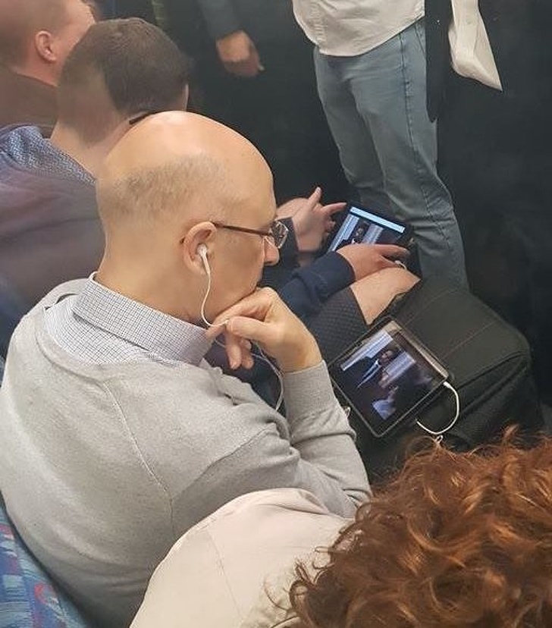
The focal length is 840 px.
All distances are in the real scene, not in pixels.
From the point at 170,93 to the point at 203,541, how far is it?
97 centimetres

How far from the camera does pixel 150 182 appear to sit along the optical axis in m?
1.05

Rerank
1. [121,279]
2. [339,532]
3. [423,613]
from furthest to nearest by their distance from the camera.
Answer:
[121,279] > [339,532] > [423,613]

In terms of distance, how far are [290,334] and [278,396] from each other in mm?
264

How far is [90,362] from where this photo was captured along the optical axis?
955 mm

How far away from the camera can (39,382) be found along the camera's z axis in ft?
3.22

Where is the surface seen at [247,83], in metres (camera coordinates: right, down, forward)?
(-0.06, -0.45, 1.63)

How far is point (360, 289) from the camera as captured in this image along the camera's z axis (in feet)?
5.32

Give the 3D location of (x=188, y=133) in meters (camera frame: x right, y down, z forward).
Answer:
(-0.11, -0.23, 1.08)

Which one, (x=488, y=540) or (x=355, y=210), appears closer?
(x=488, y=540)

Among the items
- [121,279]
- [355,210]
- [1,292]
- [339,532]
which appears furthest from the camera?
[355,210]

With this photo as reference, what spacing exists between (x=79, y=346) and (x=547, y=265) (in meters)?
1.13

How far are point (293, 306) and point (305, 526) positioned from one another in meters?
0.76

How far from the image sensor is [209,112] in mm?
1611

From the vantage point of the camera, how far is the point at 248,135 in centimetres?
165

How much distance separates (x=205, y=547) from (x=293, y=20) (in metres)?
1.07

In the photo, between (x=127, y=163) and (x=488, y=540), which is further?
(x=127, y=163)

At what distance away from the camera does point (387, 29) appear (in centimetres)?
146

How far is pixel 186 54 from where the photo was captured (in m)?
1.59

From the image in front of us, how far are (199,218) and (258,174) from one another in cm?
11

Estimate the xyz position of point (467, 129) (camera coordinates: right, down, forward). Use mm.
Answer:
(357, -344, 1562)

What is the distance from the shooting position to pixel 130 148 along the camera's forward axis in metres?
1.09
